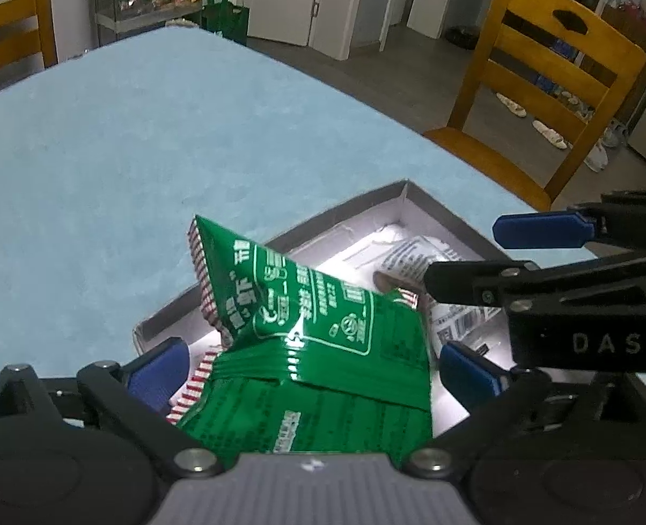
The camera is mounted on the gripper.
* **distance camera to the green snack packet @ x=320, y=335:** 11.1 centimeters.
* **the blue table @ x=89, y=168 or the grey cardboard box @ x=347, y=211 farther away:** The blue table.
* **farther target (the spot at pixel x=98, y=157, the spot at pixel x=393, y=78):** The spot at pixel x=393, y=78.
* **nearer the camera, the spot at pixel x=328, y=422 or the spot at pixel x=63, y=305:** The spot at pixel x=328, y=422.
